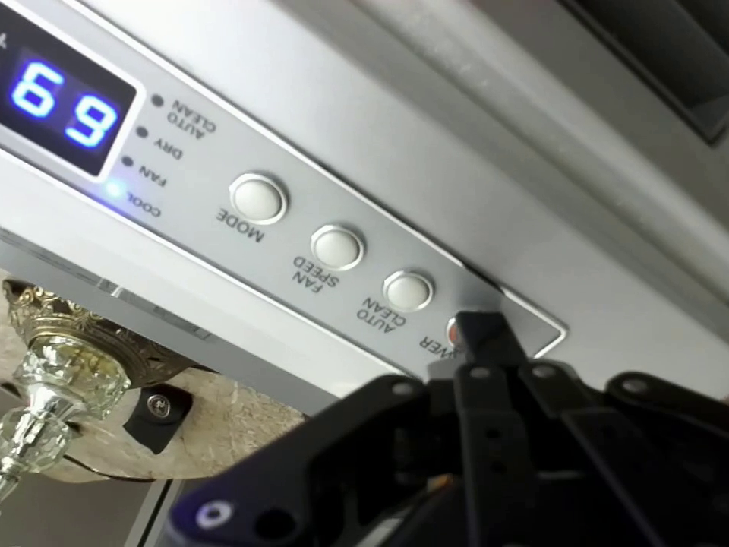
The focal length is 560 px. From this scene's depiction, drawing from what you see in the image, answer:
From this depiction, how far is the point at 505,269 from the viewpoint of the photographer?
16.8 cm

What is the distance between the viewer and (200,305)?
18.4 cm

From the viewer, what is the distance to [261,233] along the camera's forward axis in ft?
0.544

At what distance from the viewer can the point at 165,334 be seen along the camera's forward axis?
28.1cm

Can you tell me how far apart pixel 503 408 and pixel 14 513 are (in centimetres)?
147.3

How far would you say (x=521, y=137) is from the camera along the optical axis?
156mm

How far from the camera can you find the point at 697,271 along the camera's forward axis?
6.97 inches

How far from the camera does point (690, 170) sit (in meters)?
0.166

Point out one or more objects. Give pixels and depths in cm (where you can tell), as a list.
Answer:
- orange-red power button (454, 331)
- display (42, 83): 14.4 cm
- mode button (258, 198): 15.7 cm
- control strip (197, 181): 15.8 cm
- fan speed button (336, 249): 16.5 cm
- round white auto clean button (408, 291): 17.3 cm

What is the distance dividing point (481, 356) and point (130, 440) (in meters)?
0.906

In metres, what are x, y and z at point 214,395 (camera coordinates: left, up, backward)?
(0.204, -0.166, -0.763)

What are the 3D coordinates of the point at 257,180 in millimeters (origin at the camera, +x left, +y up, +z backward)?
(30, 26, -155)

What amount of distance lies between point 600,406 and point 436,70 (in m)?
0.093

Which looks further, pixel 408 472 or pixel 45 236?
pixel 45 236

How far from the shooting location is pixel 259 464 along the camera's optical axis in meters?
0.097

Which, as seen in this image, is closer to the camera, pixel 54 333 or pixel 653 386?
pixel 653 386

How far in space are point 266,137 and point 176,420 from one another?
0.710 meters

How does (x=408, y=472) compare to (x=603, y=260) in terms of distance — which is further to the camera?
(x=603, y=260)
